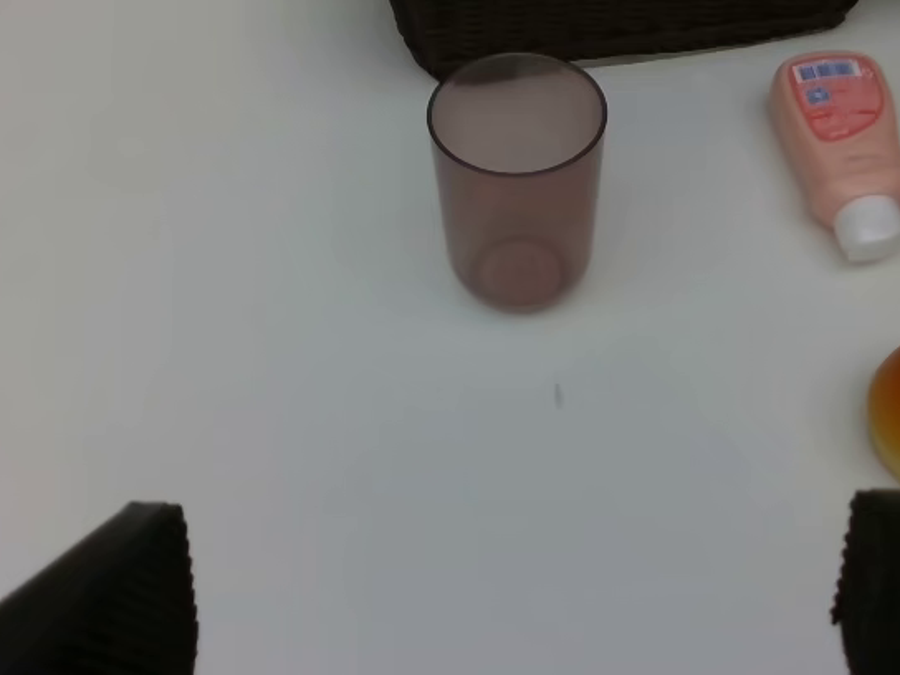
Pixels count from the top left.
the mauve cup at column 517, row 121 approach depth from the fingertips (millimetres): 301
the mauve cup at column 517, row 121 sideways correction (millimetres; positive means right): 11
